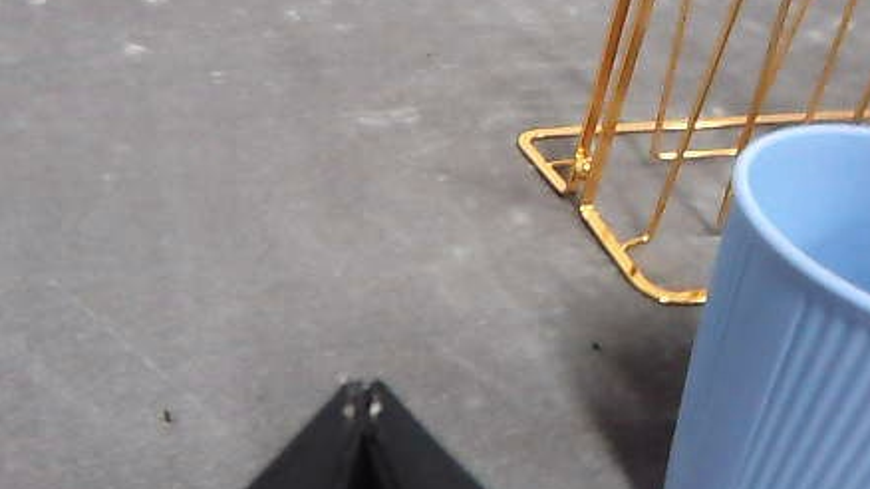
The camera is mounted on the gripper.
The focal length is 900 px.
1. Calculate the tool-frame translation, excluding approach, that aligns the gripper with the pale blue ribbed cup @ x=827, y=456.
right by 3.9 in, then down by 1.6 in
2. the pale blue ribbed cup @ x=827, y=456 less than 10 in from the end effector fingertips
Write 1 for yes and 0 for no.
1
